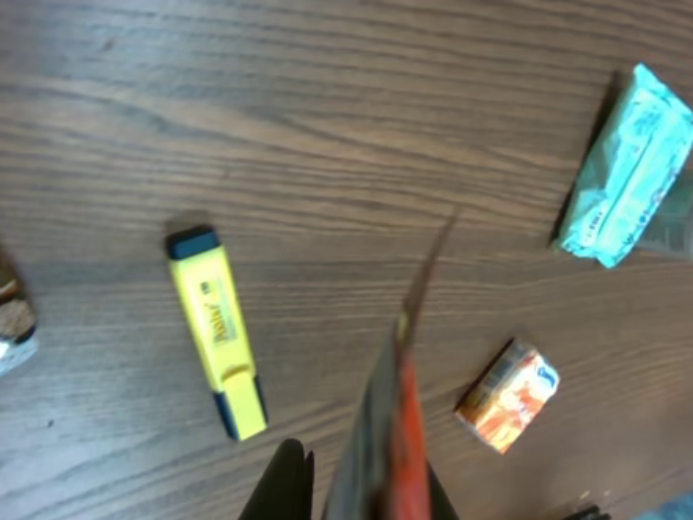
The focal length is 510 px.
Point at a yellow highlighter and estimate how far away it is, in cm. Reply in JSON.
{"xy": [200, 267], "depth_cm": 23.0}
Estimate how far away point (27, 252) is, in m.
0.204
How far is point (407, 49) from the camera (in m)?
0.261
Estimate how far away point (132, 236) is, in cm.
22.3
